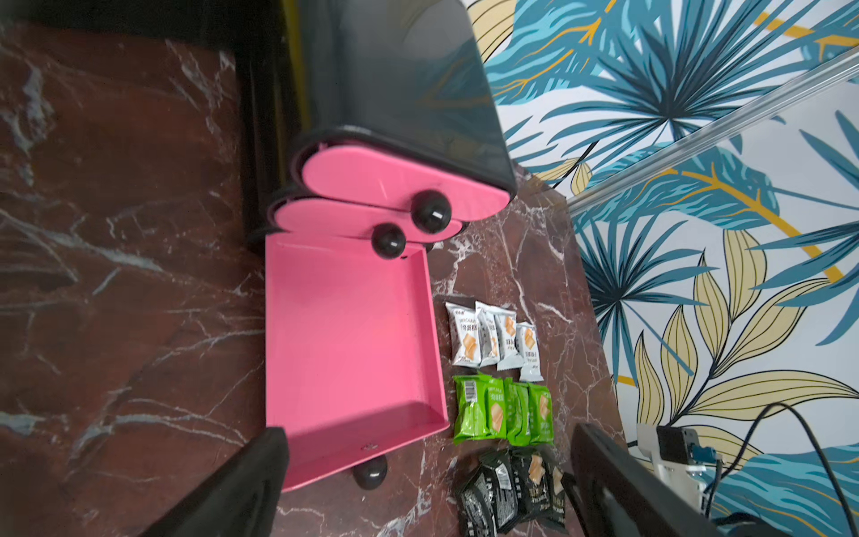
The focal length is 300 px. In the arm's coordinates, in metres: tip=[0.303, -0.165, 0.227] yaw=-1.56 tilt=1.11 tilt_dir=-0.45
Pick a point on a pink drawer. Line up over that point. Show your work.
Pink drawer: at (343, 343)
Going straight down, the gripper lands at: (251, 431)
Offset right in the image ~ 0.064 m
Offset up in the image ~ 0.071 m
Image right, in the arm's axes = (cos(yaw), sin(yaw)) = (cos(-1.56), sin(-1.56)) = (0.011, -1.000)
Image up, in the arm's axes = (-sin(yaw), cos(yaw)) = (1.000, 0.011)
Move = offset right * image right + offset up * image up = 0.064 * (0.011, -1.000) + 0.071 * (1.000, 0.011) = (0.072, -0.063) m
Goal = tip + move = (0.303, -0.165) + (0.072, -0.063) = (0.375, -0.228) m
Length of the move = sqrt(0.072**2 + (-0.063)**2) = 0.096 m
Lined up before moving (within 0.02 m)? 0.096 >= 0.02, so no
